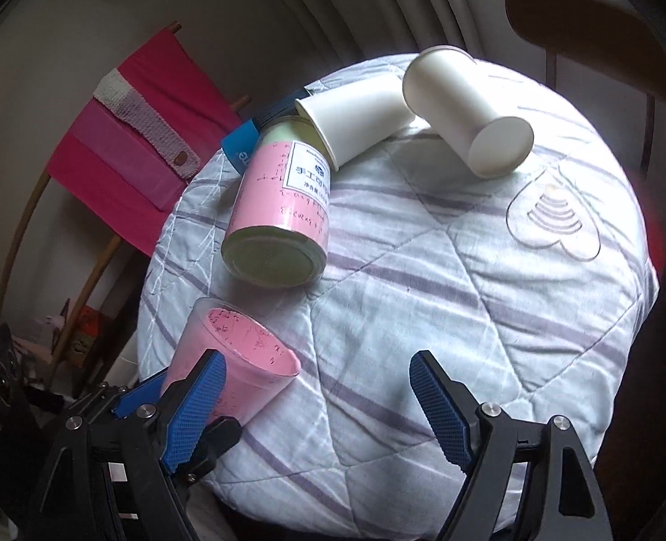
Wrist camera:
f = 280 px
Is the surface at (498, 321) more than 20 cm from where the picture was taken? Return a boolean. false
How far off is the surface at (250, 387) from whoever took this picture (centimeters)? I'd estimate 12.3 cm.
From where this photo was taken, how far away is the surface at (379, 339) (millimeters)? About 144 mm.
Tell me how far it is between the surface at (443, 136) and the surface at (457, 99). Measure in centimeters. 3.4 cm
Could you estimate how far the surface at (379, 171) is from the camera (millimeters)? 208 mm.
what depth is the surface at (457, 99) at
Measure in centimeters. Its depth is about 13.6 cm.
